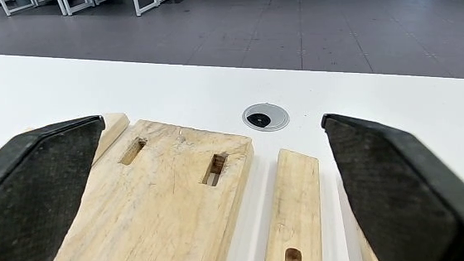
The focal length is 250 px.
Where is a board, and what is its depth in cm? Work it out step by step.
Position in the image: (293, 257)
Endpoints: (271, 219), (320, 219)
Span in the image = 320 - 271 = 49 px
Physical span: about 3.6 cm
Depth = focal length * physical span / span in the image = 250 * 3.6 / 49 = 18.4 cm
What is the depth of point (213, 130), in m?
0.311
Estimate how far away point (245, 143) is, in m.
0.251
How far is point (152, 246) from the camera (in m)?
0.175
